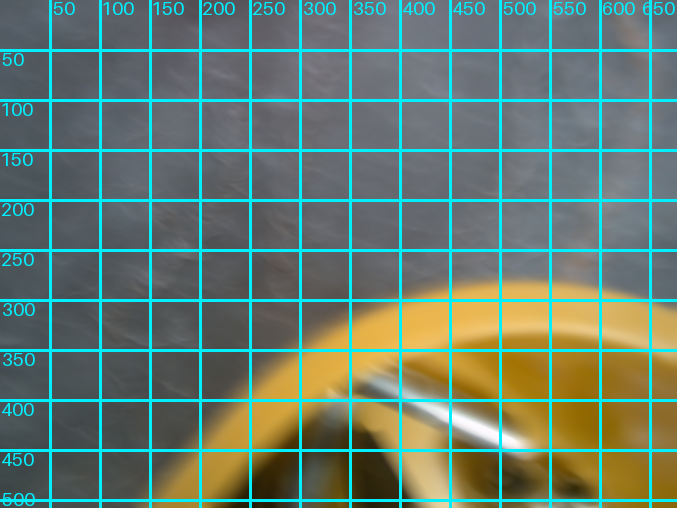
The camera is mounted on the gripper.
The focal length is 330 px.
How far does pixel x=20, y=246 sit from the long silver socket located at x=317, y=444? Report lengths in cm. 10.7 cm
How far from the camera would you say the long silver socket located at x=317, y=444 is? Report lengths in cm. 9.3 cm
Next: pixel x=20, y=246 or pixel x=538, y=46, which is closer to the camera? pixel x=20, y=246
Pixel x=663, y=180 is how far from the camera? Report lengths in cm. 11.8 cm
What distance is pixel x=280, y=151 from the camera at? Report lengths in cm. 10.5 cm
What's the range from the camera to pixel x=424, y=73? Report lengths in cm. 11.2 cm
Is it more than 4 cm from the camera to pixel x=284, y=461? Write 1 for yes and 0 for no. 1
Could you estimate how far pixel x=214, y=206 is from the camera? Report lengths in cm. 10.2 cm
